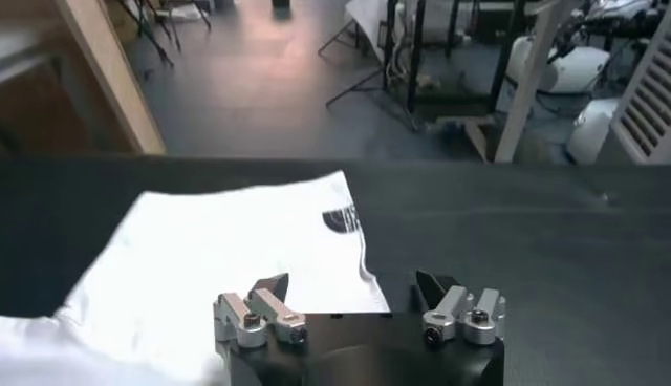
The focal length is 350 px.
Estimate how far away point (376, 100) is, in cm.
225.6
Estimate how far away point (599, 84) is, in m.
2.26
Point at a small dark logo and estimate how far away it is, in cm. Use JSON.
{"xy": [341, 220], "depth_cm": 26.7}
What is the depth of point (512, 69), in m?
2.29
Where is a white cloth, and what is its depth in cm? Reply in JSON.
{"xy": [194, 245], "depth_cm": 25.1}
